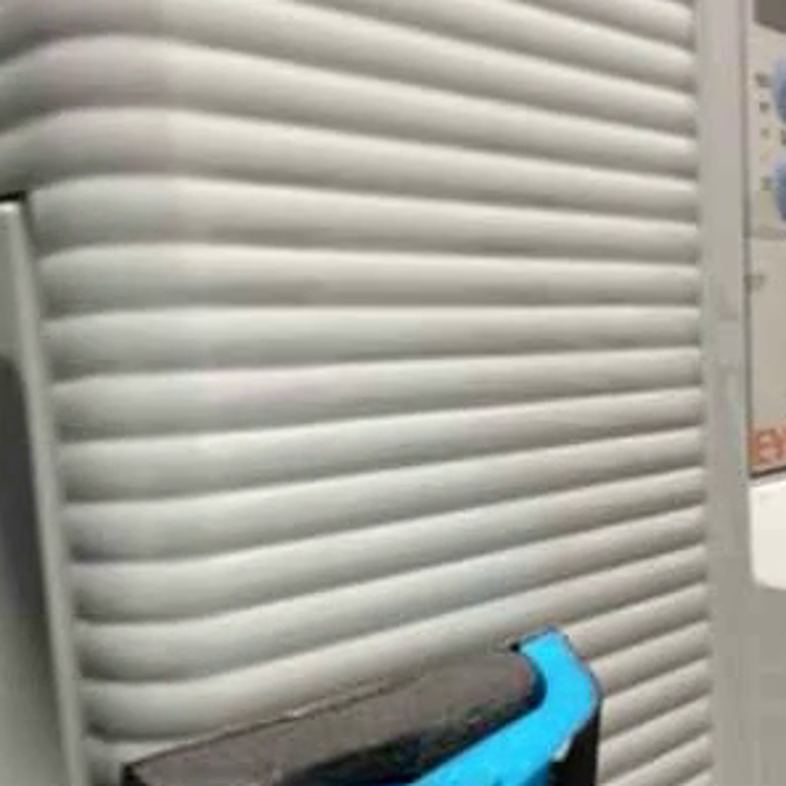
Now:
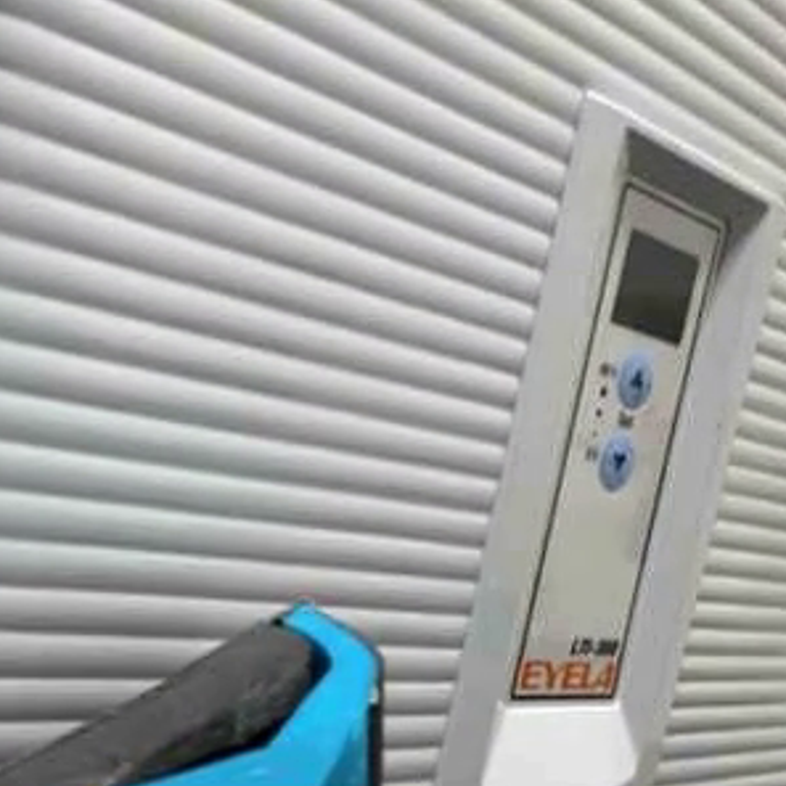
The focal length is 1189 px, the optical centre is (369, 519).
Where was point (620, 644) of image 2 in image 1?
out of view
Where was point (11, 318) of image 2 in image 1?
[190, 93]
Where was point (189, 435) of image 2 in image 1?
[401, 215]
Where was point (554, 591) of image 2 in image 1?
[763, 352]
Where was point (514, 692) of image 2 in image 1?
[752, 469]
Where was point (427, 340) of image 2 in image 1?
[602, 61]
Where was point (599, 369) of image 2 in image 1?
[755, 80]
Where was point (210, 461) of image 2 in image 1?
[428, 244]
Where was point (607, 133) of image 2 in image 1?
out of view
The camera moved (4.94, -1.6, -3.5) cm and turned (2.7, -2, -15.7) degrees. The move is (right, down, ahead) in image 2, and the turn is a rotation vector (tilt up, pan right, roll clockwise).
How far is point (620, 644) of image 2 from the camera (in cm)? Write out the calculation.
Match in image 1: out of view, so can't triangulate
Estimated depth ≈ 29.3 cm
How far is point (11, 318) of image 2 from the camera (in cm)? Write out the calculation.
Match in image 1: (190, 93)
Lens distortion: small
With the camera's turn undone = (190, 93) rotated by (-2.7, 2, 15.7) degrees = (346, 130)
Parallax in x = 346 - 11 = 335 px
Pixels from centre = 346 - 369 = -23 px
Depth = (focal length * move right - pixels from centre * move ahead) / parallax = (1189 * 4.94 - (-23) * (-3.5)) / 335 = (5873.66 - 80.5) / 335 = 5793.16 / 335 = 17.3 cm
